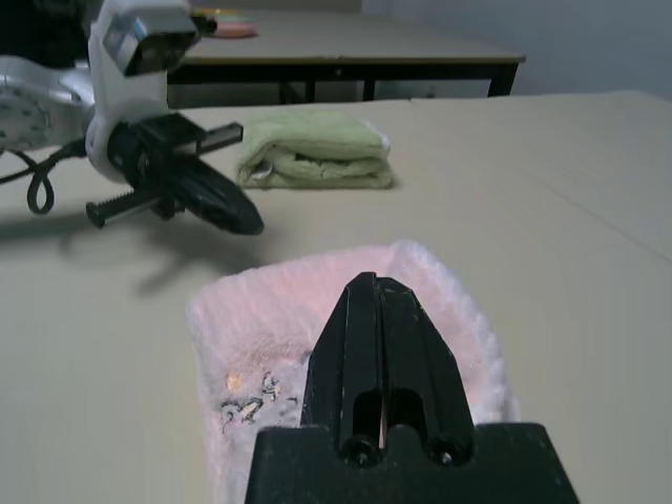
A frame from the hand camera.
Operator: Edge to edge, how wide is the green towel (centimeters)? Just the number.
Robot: 15.4
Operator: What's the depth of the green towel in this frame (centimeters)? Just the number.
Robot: 44.1
